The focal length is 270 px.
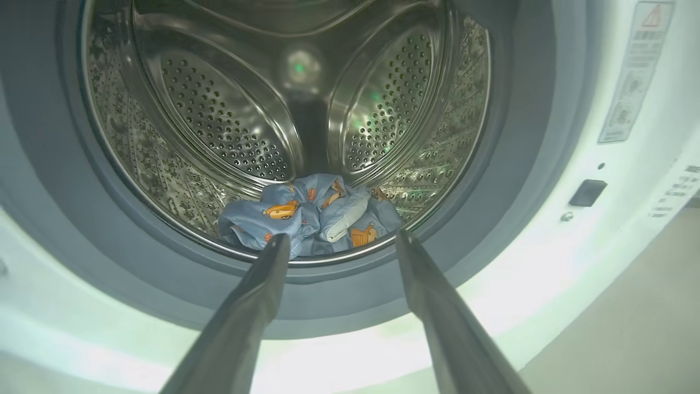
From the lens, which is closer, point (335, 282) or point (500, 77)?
point (500, 77)

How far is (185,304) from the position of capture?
197 mm

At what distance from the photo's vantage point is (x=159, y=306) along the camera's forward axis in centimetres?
18.6

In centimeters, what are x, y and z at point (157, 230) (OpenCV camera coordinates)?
(-15.7, 3.2, 21.3)

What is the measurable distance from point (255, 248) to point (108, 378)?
0.510 feet

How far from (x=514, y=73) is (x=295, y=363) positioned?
305mm

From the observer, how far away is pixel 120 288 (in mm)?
168

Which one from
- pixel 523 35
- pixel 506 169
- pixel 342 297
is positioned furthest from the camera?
pixel 342 297

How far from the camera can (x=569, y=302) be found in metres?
0.24

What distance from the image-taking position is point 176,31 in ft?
1.09

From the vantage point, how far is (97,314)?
0.18m

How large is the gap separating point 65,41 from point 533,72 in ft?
0.81

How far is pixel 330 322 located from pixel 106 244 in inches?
6.94

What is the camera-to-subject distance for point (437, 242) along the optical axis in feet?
0.77

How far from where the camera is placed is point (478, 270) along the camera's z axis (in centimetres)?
21.9

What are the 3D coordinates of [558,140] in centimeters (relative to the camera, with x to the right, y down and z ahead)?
(12.1, -3.0, 15.0)

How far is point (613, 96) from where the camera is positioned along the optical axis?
0.14 metres

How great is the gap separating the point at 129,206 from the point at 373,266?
21.4 centimetres

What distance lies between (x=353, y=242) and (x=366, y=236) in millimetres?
22

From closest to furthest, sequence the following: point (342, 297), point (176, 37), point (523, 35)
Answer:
point (523, 35) → point (342, 297) → point (176, 37)

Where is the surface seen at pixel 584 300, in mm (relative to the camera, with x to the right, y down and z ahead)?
(227, 106, 248)

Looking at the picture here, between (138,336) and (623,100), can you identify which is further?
(138,336)
